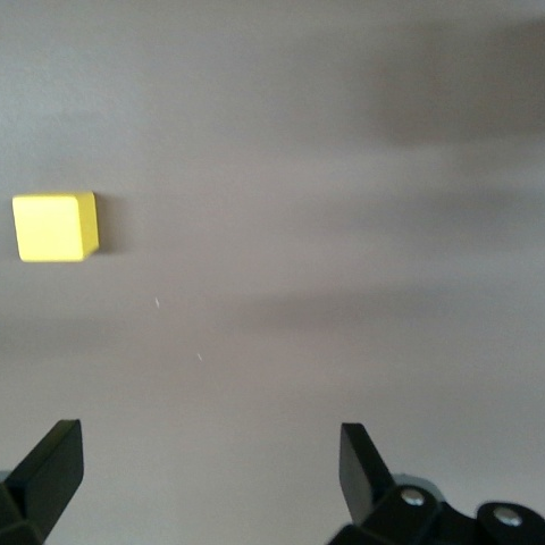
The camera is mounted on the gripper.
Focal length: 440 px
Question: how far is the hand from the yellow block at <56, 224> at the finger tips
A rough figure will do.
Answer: The gap between the jaw tips and the yellow block at <56, 224> is about 9 inches.

